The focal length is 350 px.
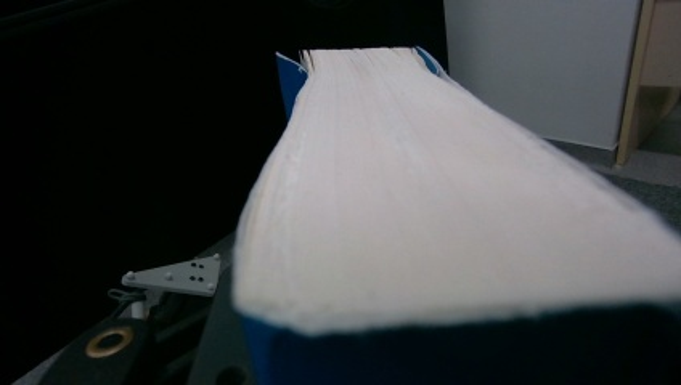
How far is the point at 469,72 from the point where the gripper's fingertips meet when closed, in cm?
163.6

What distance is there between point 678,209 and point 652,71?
451mm

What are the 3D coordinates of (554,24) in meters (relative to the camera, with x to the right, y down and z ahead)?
(0.769, -0.600, 1.229)

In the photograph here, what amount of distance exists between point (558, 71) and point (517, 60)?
0.502 feet

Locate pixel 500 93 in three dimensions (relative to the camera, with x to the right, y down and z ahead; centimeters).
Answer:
(70.1, -43.3, 150.6)

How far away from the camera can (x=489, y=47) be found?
1.42 meters

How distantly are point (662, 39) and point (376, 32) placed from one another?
926 mm

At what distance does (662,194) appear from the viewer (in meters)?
1.16

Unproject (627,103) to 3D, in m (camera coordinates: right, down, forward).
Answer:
(1.011, -0.316, 1.211)

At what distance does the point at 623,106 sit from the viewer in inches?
48.29

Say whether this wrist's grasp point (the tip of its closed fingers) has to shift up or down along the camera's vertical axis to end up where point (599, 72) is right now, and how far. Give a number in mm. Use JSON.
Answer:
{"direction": "up", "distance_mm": 433}

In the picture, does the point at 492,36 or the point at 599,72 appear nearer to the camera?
the point at 599,72

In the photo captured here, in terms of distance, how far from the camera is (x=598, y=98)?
126.5 cm

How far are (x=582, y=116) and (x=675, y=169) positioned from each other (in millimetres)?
348

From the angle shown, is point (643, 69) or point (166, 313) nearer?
point (166, 313)

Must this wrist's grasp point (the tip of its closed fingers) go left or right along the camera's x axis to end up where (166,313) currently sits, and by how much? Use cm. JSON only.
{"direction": "left", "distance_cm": 15.2}

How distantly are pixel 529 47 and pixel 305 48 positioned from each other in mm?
860

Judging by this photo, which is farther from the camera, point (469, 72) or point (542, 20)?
point (469, 72)

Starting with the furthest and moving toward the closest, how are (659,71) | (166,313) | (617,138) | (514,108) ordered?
(514,108) → (617,138) → (659,71) → (166,313)

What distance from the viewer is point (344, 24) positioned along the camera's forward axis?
141.3 cm

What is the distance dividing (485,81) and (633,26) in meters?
0.51

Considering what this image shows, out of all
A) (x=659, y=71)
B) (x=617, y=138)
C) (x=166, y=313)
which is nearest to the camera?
(x=166, y=313)

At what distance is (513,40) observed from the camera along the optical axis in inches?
53.16

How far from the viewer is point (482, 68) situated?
1495 millimetres

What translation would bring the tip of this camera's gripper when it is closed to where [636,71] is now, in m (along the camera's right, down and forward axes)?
(0.978, -0.413, 1.033)

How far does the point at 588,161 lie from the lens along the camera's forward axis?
1.40 m

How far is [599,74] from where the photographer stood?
1220mm
